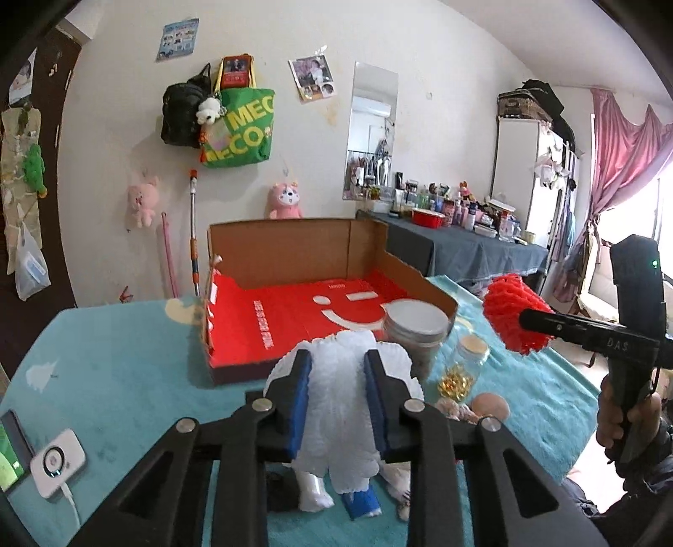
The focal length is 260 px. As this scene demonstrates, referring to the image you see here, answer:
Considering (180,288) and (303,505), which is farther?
(180,288)

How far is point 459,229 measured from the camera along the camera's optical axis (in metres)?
1.276

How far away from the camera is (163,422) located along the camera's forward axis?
0.206 metres

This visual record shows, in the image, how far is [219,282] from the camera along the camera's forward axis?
1.424ft

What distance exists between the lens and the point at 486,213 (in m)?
1.461

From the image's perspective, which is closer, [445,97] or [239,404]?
[239,404]

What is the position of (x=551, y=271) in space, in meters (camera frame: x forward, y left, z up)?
(1.850, -2.065, 0.198)

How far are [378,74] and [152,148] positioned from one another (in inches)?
52.06

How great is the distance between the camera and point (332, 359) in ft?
0.387

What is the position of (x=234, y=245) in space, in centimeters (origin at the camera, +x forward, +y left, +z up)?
(45.4, 19.4, 8.9)

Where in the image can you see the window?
(661, 236)

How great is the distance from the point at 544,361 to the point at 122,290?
1816 millimetres

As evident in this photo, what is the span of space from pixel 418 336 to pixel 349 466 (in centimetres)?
12.0

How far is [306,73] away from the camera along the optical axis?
39.46 inches

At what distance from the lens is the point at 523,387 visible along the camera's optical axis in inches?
11.43

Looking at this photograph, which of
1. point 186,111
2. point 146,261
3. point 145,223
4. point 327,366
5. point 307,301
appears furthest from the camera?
point 146,261

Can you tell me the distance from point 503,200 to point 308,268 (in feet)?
6.294

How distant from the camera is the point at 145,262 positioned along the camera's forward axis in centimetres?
112.4
